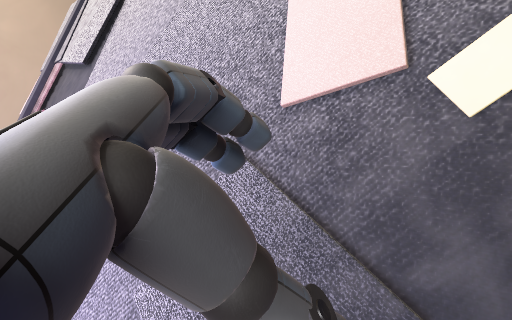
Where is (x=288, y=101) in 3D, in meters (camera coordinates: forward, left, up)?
(0.424, -0.039, 0.071)

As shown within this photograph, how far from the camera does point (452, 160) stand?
290mm

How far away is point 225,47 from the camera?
22.58 inches

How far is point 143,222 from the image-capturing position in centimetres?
6.9

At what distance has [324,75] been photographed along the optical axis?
1.323 feet

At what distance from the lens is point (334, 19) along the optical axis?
1.404 feet

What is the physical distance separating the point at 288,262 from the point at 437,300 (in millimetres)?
130

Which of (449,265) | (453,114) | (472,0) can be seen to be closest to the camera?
(449,265)

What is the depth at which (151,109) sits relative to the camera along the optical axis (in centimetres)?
9.2

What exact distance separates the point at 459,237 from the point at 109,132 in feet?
0.90

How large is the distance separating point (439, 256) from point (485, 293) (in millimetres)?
37

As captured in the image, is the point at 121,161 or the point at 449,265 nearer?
the point at 121,161

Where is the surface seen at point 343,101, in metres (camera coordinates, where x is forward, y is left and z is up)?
(0.382, -0.096, 0.064)

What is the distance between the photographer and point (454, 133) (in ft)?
0.97

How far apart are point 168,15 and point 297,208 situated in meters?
0.60

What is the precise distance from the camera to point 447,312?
252mm

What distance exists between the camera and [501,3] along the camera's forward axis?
0.31m

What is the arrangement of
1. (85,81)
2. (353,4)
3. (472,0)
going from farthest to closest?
(85,81), (353,4), (472,0)

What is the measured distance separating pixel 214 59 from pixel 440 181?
41.0cm

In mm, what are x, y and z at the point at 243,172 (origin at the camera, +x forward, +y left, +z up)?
(422, 15, -15)

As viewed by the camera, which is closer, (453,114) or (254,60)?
(453,114)

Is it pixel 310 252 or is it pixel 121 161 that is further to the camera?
pixel 310 252

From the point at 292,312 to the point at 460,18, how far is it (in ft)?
1.15
